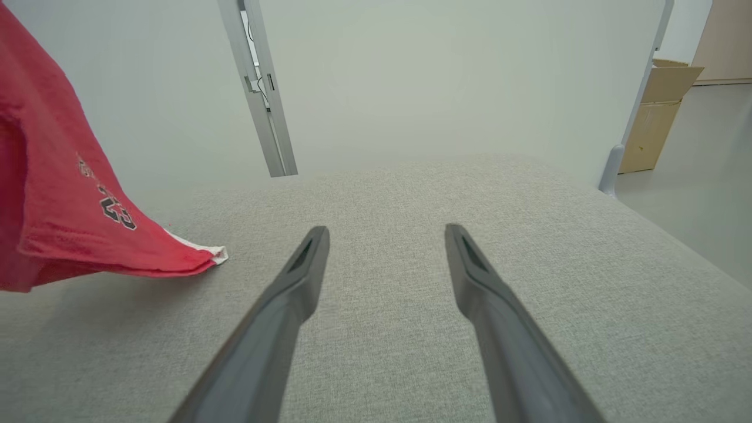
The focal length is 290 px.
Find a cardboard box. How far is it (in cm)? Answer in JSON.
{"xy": [672, 77], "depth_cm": 104.4}
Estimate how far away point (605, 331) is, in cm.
21.2
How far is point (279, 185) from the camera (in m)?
0.444
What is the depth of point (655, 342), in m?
0.203
